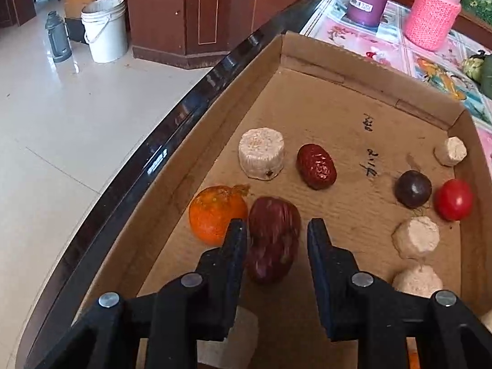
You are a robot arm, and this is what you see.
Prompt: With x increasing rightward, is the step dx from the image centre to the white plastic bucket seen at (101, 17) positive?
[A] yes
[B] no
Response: [B]

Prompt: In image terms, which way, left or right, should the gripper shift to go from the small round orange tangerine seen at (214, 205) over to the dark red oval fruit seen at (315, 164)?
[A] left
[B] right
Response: [B]

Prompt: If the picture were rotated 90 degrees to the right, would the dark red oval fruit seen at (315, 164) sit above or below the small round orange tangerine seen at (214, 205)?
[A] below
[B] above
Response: [A]

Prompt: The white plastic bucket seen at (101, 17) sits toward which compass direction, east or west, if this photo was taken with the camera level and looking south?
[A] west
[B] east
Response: [B]

